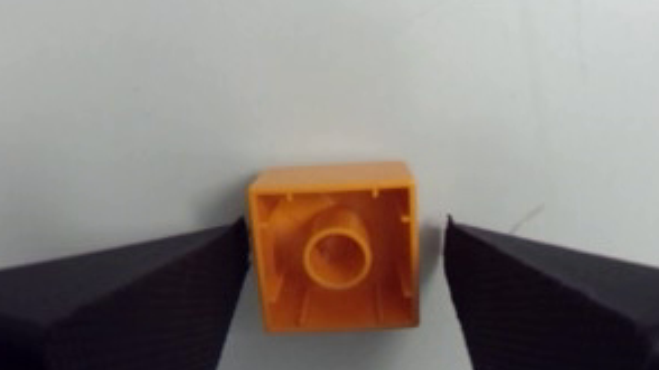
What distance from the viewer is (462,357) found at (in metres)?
0.128

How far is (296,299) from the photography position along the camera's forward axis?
0.351ft

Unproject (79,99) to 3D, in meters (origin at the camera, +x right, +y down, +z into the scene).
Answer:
(-0.064, -0.020, 0.118)

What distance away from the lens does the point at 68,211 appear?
0.411 ft

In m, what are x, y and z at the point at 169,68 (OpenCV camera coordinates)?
(-0.038, -0.027, 0.114)

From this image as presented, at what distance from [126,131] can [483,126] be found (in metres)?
0.086

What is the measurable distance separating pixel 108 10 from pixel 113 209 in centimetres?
5.1

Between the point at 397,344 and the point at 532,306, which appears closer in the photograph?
the point at 532,306

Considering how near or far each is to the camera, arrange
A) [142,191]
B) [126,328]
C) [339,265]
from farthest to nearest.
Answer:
1. [142,191]
2. [339,265]
3. [126,328]

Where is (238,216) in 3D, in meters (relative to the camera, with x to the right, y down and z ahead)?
(-0.022, 0.008, 0.122)

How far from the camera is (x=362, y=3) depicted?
108 mm

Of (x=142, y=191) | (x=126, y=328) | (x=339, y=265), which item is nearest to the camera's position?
(x=126, y=328)

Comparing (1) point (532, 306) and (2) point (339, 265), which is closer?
(1) point (532, 306)

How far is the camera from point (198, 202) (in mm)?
122

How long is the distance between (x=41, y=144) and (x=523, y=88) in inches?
4.88

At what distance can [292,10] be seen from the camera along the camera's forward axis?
109mm

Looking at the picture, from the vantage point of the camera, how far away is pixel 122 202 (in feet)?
0.405

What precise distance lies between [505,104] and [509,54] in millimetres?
12

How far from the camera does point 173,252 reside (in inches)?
3.25

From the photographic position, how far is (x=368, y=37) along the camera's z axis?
0.360 ft

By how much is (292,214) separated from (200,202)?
0.031 metres

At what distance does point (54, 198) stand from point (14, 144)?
0.019 m

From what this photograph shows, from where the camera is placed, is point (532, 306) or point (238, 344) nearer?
point (532, 306)
